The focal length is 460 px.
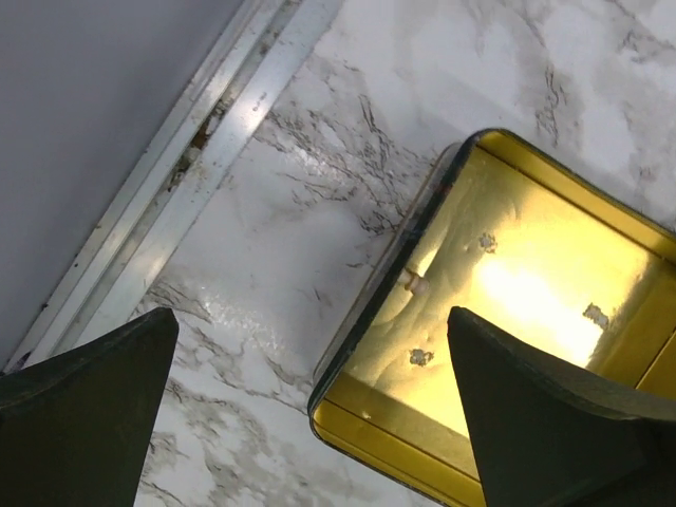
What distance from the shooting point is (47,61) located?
0.172 meters

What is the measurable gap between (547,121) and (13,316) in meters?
0.332

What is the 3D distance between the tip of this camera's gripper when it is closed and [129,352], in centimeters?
5.6

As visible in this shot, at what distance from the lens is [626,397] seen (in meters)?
0.076

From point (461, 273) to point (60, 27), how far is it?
0.219 metres

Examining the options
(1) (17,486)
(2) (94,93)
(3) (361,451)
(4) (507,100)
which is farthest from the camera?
(4) (507,100)

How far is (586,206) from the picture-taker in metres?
0.251

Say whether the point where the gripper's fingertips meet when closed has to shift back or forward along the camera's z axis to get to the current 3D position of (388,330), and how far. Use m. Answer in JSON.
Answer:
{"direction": "forward", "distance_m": 0.118}

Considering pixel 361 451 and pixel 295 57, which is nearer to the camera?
pixel 361 451

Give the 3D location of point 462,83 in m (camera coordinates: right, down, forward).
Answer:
(0.069, -0.094, 0.254)

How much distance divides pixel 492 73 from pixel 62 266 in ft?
0.917

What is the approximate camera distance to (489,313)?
267 millimetres

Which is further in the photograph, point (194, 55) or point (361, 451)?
point (194, 55)

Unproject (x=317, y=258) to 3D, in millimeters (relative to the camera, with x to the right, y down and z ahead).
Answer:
(-12, 3, 265)

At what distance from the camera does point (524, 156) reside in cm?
23.3

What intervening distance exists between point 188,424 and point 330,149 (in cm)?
18.6

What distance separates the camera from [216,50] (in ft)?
0.893

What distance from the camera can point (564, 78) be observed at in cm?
25.4

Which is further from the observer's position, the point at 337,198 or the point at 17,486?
the point at 337,198

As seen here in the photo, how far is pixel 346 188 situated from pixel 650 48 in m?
0.184

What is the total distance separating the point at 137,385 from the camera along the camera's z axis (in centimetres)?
11.8

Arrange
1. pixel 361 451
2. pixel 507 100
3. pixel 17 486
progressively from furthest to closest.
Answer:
pixel 507 100
pixel 361 451
pixel 17 486

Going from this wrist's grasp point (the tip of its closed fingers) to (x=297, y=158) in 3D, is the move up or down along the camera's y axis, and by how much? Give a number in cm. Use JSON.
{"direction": "up", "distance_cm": 7.4}

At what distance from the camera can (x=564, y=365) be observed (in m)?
0.095

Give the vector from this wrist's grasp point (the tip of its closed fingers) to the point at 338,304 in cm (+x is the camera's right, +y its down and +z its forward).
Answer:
(0.9, 0.9, 12.0)

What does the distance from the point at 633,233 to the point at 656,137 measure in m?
0.058

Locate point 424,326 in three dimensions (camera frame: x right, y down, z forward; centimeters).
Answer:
(5.0, 4.3, 26.7)
